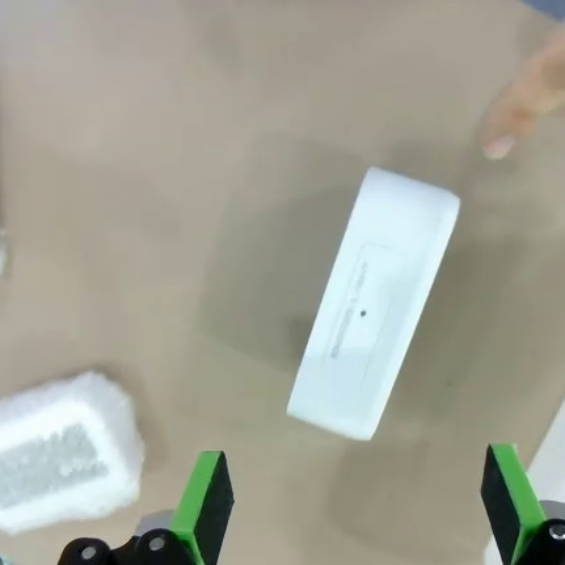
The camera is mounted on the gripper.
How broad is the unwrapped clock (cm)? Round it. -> 5 cm.
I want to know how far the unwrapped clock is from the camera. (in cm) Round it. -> 22 cm.
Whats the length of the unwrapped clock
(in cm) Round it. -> 13 cm.
